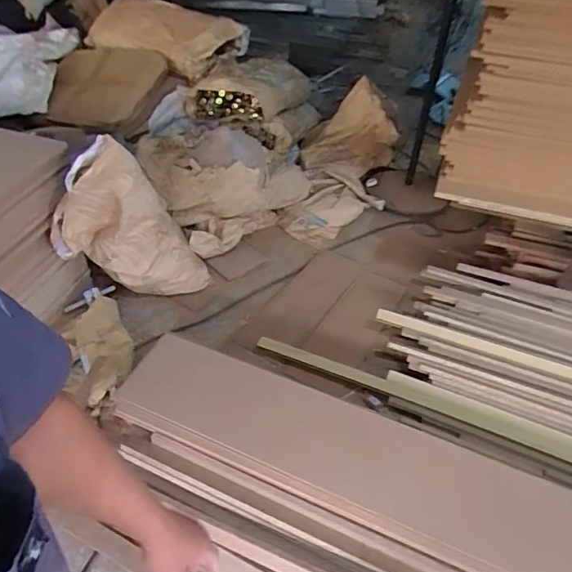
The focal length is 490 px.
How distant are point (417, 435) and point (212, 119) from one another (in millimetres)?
1498

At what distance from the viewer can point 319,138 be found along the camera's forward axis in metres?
2.211

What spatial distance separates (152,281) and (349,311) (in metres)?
0.704

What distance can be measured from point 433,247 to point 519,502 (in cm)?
111.1

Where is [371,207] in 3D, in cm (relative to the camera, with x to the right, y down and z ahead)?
(36.4, -33.3, 209.9)

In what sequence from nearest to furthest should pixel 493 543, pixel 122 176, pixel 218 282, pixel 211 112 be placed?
pixel 493 543
pixel 122 176
pixel 218 282
pixel 211 112

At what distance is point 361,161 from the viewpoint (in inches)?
88.19

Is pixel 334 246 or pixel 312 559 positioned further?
pixel 334 246

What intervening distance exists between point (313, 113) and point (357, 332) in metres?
1.314

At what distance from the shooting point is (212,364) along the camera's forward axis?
140.5 centimetres

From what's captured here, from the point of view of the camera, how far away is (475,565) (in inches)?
42.61

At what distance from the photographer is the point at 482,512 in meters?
1.116

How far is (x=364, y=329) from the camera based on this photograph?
5.591ft

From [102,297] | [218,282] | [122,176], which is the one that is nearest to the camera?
[122,176]

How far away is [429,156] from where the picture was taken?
89.07 inches

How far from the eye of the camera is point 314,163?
2.261 metres

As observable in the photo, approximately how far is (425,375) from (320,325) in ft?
1.350

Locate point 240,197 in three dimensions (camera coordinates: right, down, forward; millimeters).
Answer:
(-164, -321, 1784)

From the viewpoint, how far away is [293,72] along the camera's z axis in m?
2.206

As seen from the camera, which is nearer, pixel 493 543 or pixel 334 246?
pixel 493 543

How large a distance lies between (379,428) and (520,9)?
101.7 centimetres

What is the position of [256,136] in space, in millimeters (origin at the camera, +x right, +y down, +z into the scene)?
(-124, -622, 2045)

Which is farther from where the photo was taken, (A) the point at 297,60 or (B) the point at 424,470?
(A) the point at 297,60
